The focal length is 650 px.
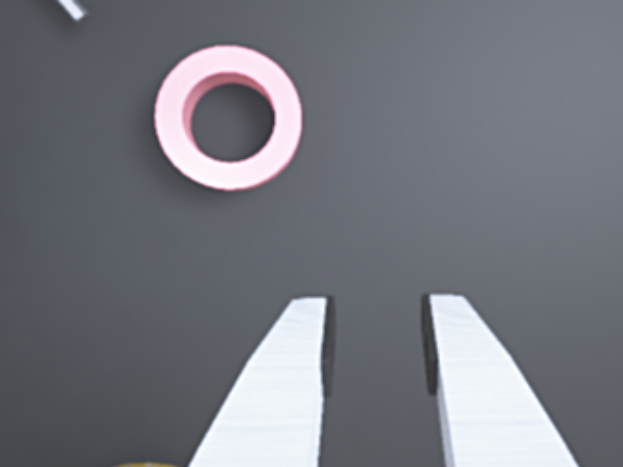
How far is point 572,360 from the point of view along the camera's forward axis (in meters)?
0.25

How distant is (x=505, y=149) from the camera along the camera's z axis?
24.8 centimetres

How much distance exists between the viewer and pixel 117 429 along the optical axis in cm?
24.6

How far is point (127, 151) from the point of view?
24.4 centimetres

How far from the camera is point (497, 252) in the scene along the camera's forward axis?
249 millimetres

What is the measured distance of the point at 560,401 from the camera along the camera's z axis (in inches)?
9.90
